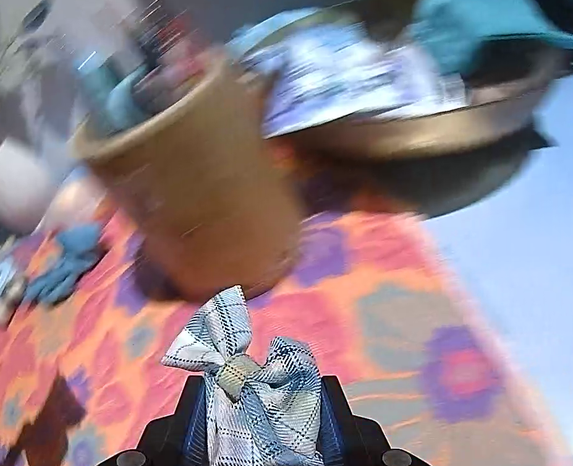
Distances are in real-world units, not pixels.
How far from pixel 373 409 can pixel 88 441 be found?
0.17 metres

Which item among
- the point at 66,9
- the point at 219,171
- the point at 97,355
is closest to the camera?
the point at 219,171

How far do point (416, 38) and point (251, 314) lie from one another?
0.22 m

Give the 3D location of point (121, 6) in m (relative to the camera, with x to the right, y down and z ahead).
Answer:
(-0.209, -0.313, 0.411)

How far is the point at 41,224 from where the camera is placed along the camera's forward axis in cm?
42.1

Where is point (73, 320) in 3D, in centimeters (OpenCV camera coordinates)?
(-17.4, 6.8, 27.2)

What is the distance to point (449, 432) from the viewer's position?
0.439 ft

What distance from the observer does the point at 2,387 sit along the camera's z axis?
0.829 ft

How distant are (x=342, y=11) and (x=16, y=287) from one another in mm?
452

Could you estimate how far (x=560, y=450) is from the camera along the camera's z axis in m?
0.11

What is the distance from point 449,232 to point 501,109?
0.08m

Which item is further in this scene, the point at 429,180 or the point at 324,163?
the point at 324,163

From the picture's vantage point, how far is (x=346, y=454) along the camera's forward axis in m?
0.08

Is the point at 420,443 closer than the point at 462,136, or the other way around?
the point at 420,443

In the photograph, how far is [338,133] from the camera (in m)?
0.20

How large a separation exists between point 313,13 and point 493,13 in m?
0.25

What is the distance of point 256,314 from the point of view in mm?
213

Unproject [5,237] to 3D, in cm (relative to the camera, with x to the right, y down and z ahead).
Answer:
(-44.0, -1.0, 48.6)

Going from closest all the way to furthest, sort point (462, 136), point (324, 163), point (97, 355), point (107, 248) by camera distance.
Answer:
point (462, 136), point (97, 355), point (324, 163), point (107, 248)

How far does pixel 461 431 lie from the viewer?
5.20 inches

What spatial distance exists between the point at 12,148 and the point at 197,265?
0.37m

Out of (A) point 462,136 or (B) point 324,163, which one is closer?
(A) point 462,136

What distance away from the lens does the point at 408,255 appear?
0.20 metres
